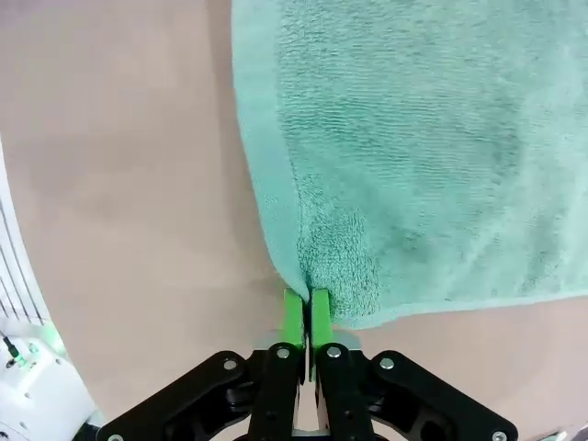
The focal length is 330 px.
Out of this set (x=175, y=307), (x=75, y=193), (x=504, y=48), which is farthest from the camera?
(x=175, y=307)

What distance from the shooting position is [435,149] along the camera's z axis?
135 millimetres

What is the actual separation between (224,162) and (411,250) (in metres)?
0.096

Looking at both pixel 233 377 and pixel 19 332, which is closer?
pixel 233 377

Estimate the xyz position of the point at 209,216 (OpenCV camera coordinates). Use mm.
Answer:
(-40, -6, 150)

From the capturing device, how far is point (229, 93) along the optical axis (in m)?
0.127

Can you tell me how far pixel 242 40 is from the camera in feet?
0.385

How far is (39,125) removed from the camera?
0.423ft

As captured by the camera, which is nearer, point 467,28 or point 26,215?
point 467,28

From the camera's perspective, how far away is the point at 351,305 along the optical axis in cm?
16.2

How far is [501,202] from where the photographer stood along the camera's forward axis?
0.474 ft

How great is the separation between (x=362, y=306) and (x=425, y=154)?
0.080 meters

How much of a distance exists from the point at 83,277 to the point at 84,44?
127 millimetres

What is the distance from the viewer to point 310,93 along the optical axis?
126mm

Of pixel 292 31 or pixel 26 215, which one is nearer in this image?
pixel 292 31

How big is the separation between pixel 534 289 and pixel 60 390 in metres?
0.540

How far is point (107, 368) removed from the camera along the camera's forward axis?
197 millimetres

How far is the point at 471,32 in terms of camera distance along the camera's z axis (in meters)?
0.112

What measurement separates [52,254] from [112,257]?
0.149 ft

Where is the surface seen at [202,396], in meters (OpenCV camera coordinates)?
(-0.027, 0.048, 0.085)

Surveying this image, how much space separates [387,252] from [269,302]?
0.212 ft

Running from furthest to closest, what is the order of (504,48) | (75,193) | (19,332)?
(19,332), (75,193), (504,48)

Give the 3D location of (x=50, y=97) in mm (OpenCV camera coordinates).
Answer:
(-121, -65, 123)
